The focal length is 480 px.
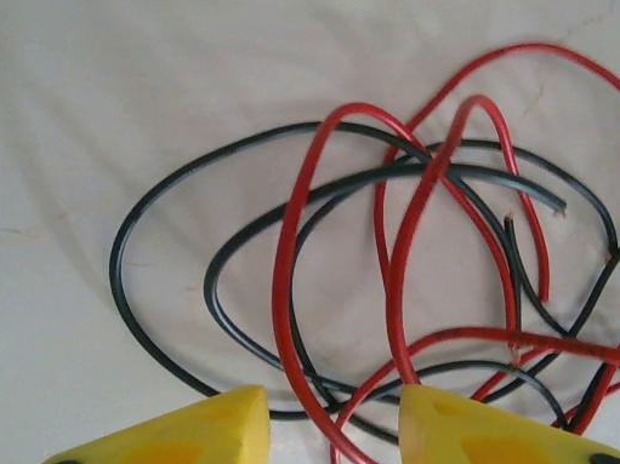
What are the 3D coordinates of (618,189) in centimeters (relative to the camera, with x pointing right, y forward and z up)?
(12.3, 18.5, 1.7)

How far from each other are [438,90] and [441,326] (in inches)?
3.32

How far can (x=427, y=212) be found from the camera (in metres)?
0.17

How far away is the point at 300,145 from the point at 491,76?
7.5cm

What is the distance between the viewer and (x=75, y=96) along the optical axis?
14.0 centimetres

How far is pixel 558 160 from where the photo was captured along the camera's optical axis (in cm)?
17.8

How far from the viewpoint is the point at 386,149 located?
6.38 inches

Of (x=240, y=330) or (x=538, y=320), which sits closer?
(x=240, y=330)

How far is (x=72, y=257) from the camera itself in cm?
14.3

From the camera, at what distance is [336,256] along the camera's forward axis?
16.1 cm

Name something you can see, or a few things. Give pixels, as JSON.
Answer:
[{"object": "cables", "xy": [428, 166]}]

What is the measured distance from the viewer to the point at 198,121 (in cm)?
14.8

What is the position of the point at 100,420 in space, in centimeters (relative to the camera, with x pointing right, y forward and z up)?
(-6.5, 14.9, -5.9)

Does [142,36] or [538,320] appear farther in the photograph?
[538,320]

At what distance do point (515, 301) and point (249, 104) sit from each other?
0.12 m

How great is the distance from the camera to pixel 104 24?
0.459 ft

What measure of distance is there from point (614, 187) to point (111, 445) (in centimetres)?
19.5
